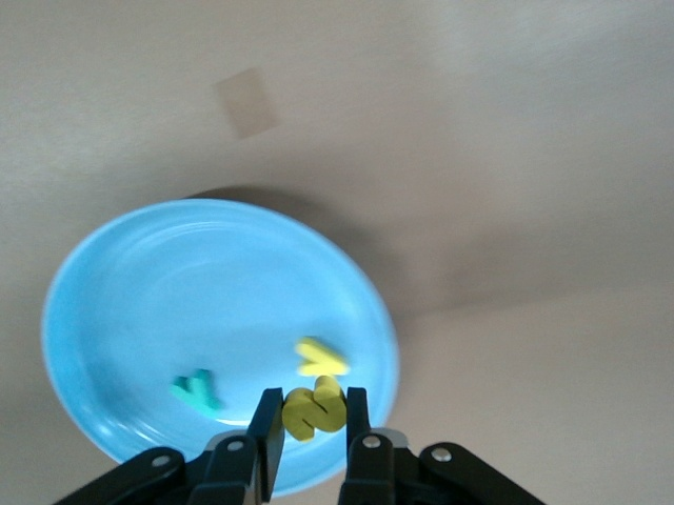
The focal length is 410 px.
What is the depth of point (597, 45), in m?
0.193
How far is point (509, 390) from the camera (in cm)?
26.0
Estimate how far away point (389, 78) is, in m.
0.200
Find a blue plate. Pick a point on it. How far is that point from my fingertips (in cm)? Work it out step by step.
Where the fingertips would meet: pixel (314, 411), depth ≈ 16.4 cm
Blue plate: pixel (183, 286), depth ≈ 23.4 cm
Forward = object depth - fingertip depth = 23.4 - 16.4 = 7.0 cm
Right of the fingertips ≈ -8.0 cm
Down from the fingertips ≈ -4.5 cm
Straight-line distance = √(forward² + right² + down²) = √(7.0² + (-8.0)² + (-4.5)²) = 11.5 cm
